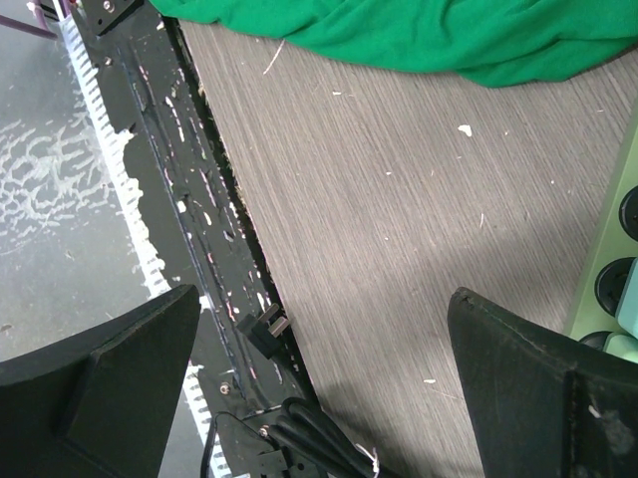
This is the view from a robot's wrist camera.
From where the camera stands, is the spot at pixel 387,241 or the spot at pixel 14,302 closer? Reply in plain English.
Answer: In this photo, of the spot at pixel 387,241 and the spot at pixel 14,302, the one closer to the camera is the spot at pixel 387,241.
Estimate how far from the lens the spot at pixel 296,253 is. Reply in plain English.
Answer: The distance from the camera to the spot at pixel 296,253 is 0.363 meters.
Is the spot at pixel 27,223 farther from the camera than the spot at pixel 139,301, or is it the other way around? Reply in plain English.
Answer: Looking at the spot at pixel 27,223 and the spot at pixel 139,301, the one further back is the spot at pixel 27,223.
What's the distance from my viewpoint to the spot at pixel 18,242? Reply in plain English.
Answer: The estimated depth of the spot at pixel 18,242 from the camera is 0.521 meters.
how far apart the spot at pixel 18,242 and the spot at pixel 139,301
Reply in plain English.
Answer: From the spot at pixel 18,242 to the spot at pixel 139,301 it is 0.207 meters.
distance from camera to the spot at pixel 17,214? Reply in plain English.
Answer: The distance from the camera to the spot at pixel 17,214 is 0.520 meters.
